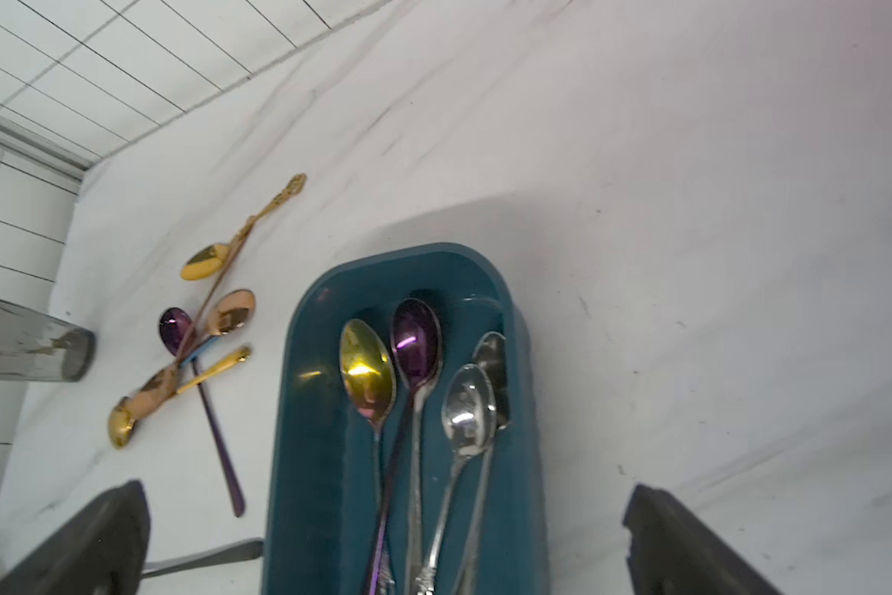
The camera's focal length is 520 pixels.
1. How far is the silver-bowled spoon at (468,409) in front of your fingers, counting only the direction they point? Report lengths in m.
~0.173 m
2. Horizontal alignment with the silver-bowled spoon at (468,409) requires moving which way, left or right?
right
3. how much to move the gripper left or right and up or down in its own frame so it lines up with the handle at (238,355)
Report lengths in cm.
left by 13.5 cm; down by 22.2 cm
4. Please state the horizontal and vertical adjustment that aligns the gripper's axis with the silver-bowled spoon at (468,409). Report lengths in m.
right by 0.050 m; down by 0.149 m
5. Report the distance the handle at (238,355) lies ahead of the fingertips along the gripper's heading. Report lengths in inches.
~12.1 in
